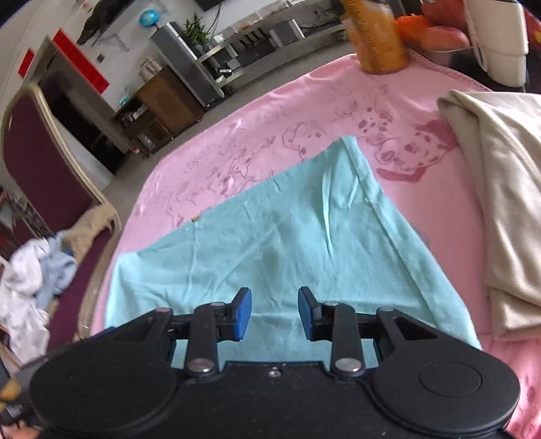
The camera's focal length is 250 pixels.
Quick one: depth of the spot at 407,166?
0.199 m
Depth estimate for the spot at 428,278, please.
0.135 m
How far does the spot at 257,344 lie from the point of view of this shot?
0.174 m
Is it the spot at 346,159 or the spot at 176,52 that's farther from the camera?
the spot at 176,52
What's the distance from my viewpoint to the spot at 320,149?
0.277 m
